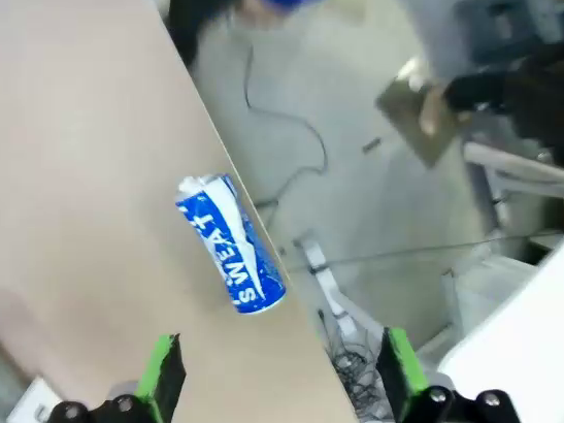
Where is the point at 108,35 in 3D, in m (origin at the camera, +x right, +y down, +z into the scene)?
(-0.160, -0.167, 0.296)

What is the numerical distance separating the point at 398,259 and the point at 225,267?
1241 mm

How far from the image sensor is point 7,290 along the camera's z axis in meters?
0.288

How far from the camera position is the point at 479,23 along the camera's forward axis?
1.433m

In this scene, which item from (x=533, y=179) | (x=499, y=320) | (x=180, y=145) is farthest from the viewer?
(x=533, y=179)

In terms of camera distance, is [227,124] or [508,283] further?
[508,283]

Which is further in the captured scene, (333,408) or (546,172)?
(546,172)

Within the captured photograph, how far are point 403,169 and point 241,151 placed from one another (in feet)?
2.079

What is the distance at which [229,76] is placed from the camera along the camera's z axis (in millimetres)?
1143

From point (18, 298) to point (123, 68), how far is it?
244mm

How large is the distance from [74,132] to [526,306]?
0.712 m

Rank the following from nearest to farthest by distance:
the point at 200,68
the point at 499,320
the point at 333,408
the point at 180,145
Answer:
the point at 180,145, the point at 333,408, the point at 499,320, the point at 200,68

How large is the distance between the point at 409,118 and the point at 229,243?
1.261m

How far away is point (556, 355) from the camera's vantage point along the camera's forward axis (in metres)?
0.627

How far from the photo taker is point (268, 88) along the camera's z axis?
3.898 feet

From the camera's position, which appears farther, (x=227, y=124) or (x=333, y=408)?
(x=227, y=124)

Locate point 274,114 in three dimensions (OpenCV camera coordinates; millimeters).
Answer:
(-23, -324, 1206)

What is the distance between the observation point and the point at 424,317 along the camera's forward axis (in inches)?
60.32

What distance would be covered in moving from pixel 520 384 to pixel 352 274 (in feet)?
2.694

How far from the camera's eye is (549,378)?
0.639 meters

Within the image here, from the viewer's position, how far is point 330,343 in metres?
1.384

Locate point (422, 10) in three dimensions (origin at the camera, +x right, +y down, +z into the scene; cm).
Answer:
(59.0, -85.1, 133.5)

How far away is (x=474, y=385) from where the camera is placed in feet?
1.743
